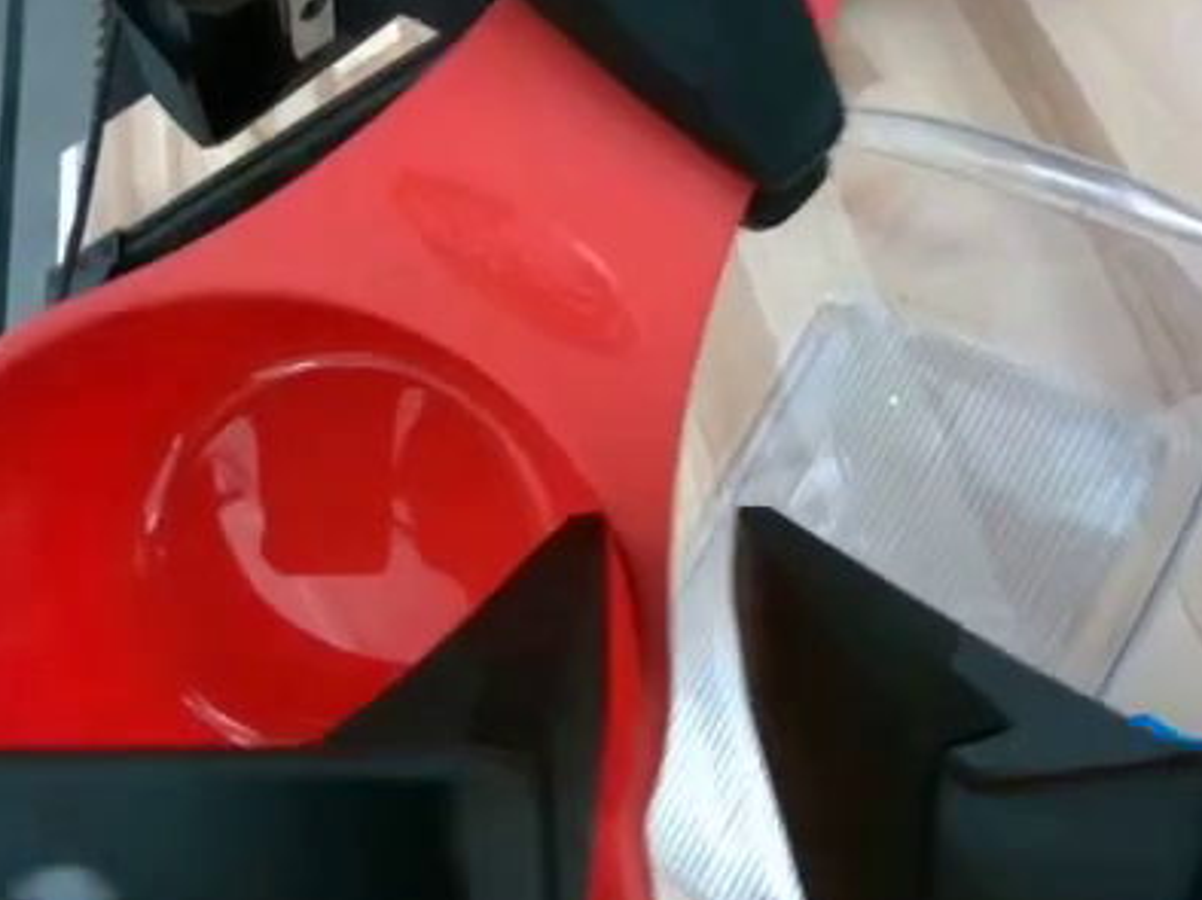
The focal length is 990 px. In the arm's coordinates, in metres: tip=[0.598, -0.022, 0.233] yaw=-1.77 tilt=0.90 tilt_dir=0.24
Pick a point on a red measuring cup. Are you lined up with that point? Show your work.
Red measuring cup: at (212, 495)
Spot straight below the gripper: (667, 555)
Gap right in the image ≈ -0.065 m
Gap up in the image ≈ 0.015 m
Image right, in the arm's axes = (cos(yaw), sin(yaw)) = (cos(-1.77), sin(-1.77)) = (-0.198, -0.980)
Image up, in the arm's axes = (-sin(yaw), cos(yaw)) = (0.980, -0.198)
Move = gap right * image right + gap up * image up = -0.065 * (-0.198, -0.980) + 0.015 * (0.980, -0.198) = (0.028, 0.061) m
New position = tip + move = (0.598, -0.022) + (0.028, 0.061) = (0.626, 0.039) m
Length of the move = sqrt(0.028^2 + 0.061^2) = 0.067 m
Lined up (within 0.02 m)? 0.067 >= 0.02, so no
